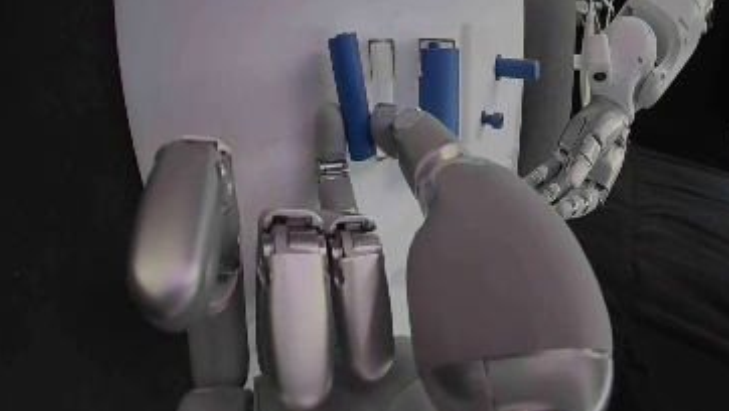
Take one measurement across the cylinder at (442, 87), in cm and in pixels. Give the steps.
Real size: about 2.4 cm
Endpoints: (419, 87), (458, 87)
Size in the image = 458 - 419 = 39 px
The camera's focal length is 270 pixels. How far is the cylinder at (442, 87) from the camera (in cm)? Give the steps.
Depth = focal length * real size / size in the image = 270 * 2.4 / 39 = 16.6 cm
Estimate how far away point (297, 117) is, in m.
0.128
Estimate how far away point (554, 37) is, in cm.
42.5
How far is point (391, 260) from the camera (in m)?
0.193
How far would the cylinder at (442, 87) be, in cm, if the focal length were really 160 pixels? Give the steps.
Depth = focal length * real size / size in the image = 160 * 2.4 / 39 = 9.8 cm
